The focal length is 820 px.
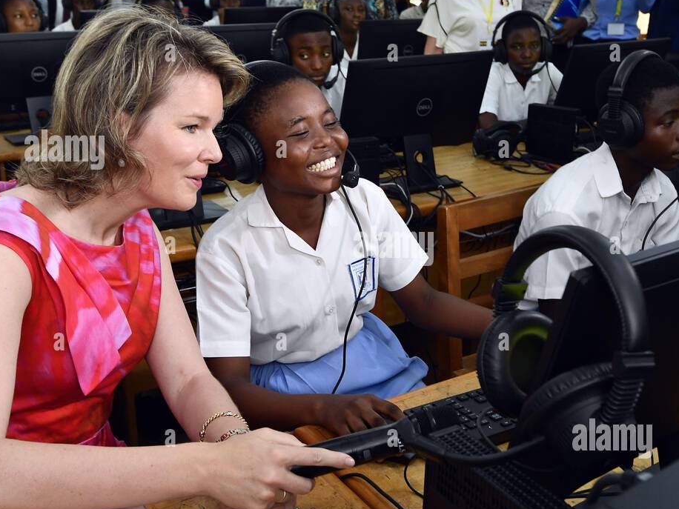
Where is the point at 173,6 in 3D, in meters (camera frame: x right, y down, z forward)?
(-0.76, -1.14, 3.87)

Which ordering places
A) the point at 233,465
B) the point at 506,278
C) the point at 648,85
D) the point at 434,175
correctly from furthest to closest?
the point at 434,175 > the point at 648,85 > the point at 233,465 > the point at 506,278

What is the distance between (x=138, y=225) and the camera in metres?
1.30

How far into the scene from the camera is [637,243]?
74.7 inches

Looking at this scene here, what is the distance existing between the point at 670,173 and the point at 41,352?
1510 mm

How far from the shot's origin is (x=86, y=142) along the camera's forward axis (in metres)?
1.15

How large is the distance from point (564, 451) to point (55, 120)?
0.87 m

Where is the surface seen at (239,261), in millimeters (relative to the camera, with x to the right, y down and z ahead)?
(-185, 13, 1542)

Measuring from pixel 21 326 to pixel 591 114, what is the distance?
7.80 ft

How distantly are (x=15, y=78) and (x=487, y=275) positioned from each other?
1.69 metres

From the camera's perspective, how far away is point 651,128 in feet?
5.86

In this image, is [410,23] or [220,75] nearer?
[220,75]

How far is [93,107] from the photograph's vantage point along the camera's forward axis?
3.76ft

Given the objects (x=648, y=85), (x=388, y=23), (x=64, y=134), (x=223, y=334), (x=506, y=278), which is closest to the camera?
(x=506, y=278)

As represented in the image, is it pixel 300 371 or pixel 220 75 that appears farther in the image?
pixel 300 371

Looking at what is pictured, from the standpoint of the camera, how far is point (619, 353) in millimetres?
622

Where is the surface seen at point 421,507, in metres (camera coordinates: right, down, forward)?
(0.10, 0.31, 1.00)

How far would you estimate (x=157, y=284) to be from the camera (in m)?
1.27

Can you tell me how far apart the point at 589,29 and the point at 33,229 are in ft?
12.8

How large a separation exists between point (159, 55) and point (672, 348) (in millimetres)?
783

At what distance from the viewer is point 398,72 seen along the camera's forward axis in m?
2.27

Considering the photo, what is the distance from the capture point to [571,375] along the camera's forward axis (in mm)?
668

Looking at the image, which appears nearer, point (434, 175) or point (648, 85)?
point (648, 85)
